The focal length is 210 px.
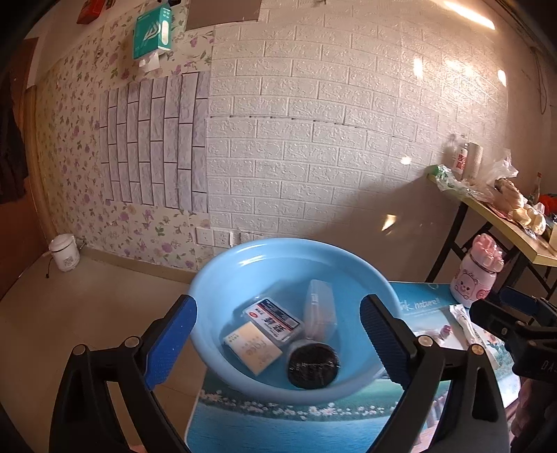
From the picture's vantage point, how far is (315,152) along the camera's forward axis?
0.719 metres

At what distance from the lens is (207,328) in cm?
20.6

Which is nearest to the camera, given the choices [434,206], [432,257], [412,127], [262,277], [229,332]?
[229,332]

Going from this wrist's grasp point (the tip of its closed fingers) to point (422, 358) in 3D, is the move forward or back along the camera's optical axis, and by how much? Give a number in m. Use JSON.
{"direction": "back", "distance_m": 0.074}

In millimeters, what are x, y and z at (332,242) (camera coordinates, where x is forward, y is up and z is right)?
(893, -25, 234)

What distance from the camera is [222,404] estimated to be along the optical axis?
187 mm

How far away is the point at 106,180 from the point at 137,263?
20.89 inches

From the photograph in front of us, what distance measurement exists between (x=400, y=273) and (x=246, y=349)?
0.964m

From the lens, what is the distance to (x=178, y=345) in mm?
86

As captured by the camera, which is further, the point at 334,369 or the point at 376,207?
the point at 376,207

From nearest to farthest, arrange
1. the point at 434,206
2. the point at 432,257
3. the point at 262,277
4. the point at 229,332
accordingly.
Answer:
the point at 229,332, the point at 262,277, the point at 434,206, the point at 432,257

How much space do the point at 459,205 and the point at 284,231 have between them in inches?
30.67

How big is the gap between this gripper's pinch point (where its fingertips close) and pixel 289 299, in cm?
22.6

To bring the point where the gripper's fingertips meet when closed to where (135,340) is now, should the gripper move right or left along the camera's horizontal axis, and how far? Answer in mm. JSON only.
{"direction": "left", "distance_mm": 58}

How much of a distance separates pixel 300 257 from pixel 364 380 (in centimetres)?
22.5

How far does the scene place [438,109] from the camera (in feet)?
1.801

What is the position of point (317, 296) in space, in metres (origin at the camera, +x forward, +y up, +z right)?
(0.282, -0.082, 0.054)

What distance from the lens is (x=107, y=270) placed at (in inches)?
42.74

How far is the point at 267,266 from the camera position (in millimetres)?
336

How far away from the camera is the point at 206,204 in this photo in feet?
2.836

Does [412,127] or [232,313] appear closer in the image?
[232,313]

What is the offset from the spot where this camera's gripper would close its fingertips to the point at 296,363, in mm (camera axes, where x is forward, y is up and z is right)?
(31, -75, 16)

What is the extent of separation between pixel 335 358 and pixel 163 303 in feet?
3.583

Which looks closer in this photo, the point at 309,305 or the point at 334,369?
the point at 334,369

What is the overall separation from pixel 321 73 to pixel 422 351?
793 mm

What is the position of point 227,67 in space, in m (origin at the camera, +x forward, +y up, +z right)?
(0.577, 0.606, -0.182)

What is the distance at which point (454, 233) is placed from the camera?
0.678 metres
